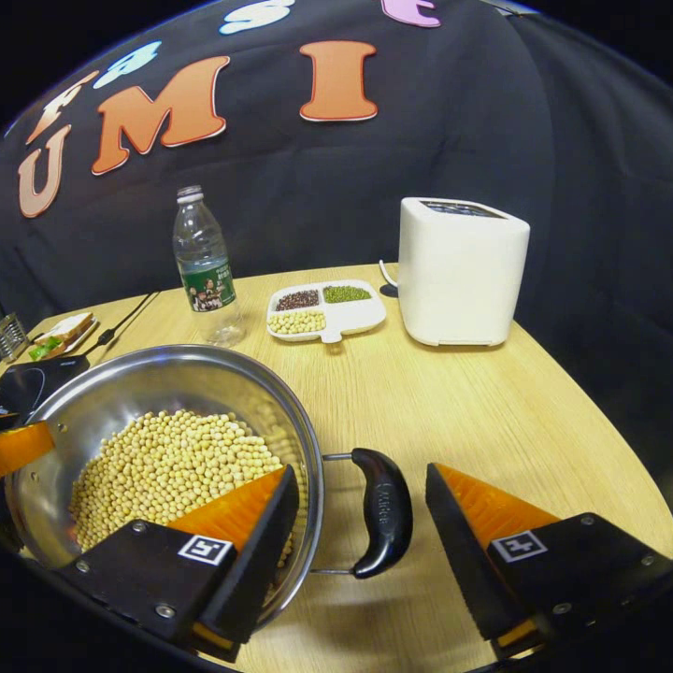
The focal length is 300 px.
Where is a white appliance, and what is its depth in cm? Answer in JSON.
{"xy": [459, 271], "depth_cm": 27.2}
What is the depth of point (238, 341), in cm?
36.8
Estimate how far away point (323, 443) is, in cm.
23.2
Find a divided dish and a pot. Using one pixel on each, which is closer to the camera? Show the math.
Divided dish: at (324, 310), depth ≈ 39.0 cm
Pot: at (176, 467), depth ≈ 18.6 cm
Comparison: 18.6 < 39.0
Answer: pot
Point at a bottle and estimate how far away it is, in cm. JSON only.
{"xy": [207, 266], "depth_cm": 29.4}
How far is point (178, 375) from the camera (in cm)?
23.1
